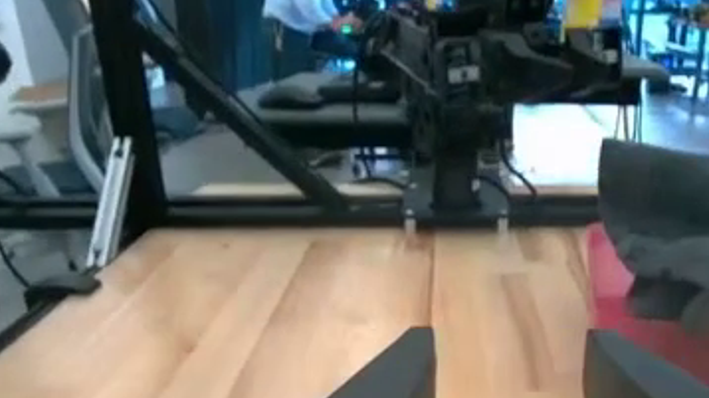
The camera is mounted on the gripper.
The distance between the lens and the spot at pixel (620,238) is 0.444 meters.
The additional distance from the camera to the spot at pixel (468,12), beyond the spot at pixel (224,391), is 0.151 meters.
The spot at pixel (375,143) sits 1.102 meters from the camera.
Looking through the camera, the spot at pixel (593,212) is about 0.722 meters away.
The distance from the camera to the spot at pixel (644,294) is 0.398 meters.
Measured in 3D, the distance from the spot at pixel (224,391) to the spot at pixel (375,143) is 0.697 meters.
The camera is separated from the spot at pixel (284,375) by 0.468 meters.
